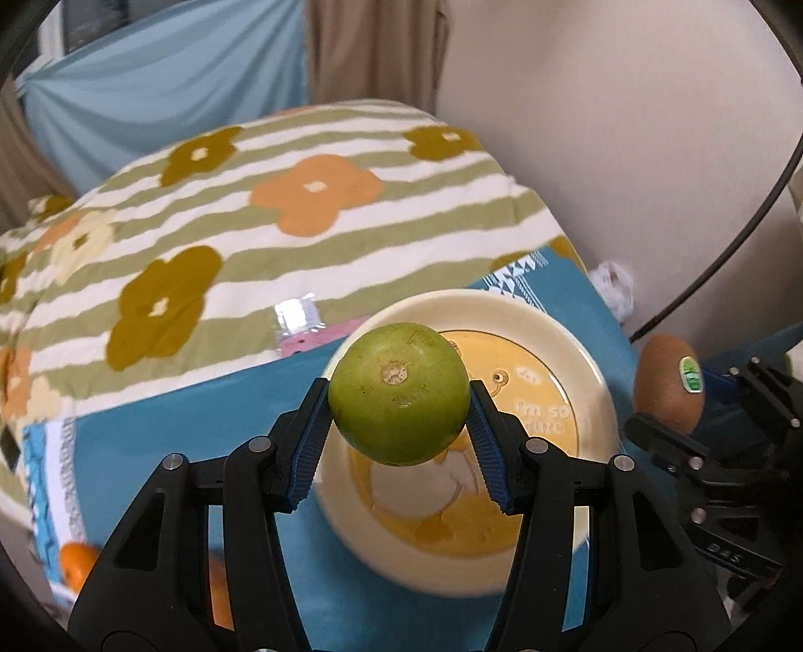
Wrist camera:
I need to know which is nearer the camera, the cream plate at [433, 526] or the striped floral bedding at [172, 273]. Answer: Looking at the cream plate at [433, 526] and the striped floral bedding at [172, 273], the camera sits closer to the cream plate.
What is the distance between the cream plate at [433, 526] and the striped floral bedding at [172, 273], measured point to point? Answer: A string stretched from the cream plate at [433, 526] to the striped floral bedding at [172, 273] would measure 0.590 m.
